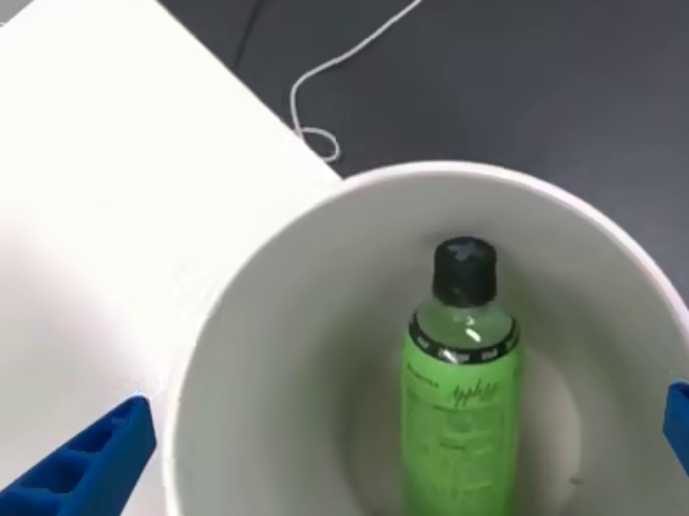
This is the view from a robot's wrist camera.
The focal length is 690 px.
**Quick one: is the black cap under 1.9cm wide? True or false?**
false

**distance camera the plastic bottle @ (x=462, y=364)
Tell me briefly.**
32.8cm.

